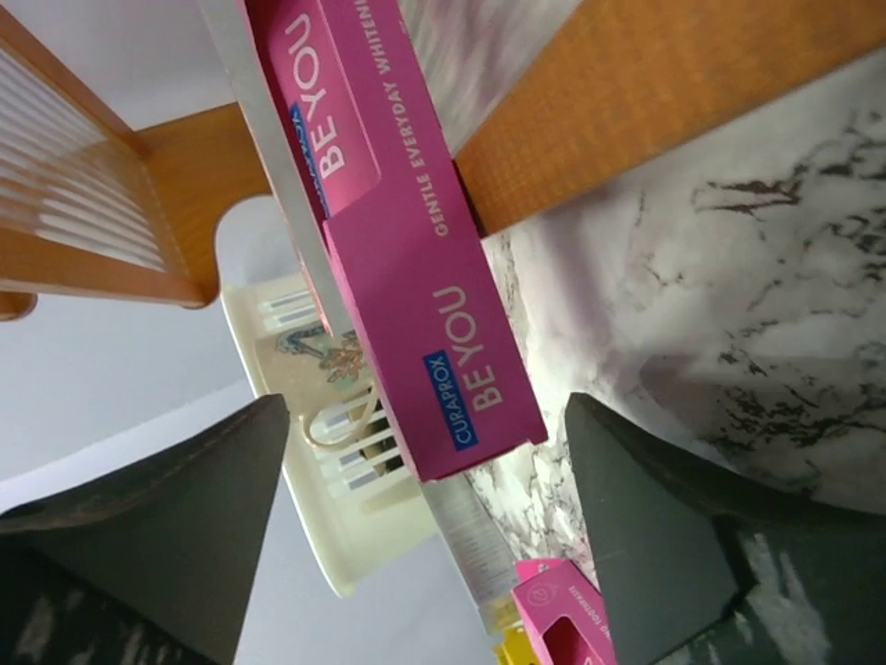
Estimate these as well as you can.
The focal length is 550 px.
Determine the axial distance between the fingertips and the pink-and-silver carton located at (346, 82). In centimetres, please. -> 3.9 cm
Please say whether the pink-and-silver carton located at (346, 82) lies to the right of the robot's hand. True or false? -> false
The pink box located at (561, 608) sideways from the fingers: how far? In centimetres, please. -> 5.6 cm right
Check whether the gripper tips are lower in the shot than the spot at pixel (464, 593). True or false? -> false
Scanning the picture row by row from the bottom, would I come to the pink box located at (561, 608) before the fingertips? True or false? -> true
